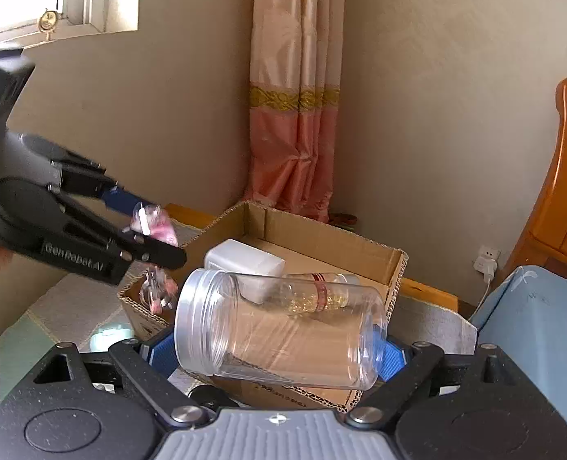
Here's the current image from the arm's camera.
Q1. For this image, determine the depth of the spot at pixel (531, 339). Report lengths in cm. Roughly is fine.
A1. about 49 cm

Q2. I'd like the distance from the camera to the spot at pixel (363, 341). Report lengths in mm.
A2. about 107 mm

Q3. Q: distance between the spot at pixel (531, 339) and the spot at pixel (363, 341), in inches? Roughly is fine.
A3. about 27 in

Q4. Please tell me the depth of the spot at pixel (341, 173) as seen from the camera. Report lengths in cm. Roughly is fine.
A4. about 110 cm

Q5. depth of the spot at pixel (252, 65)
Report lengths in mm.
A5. about 694 mm

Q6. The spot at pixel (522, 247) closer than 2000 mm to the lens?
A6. yes

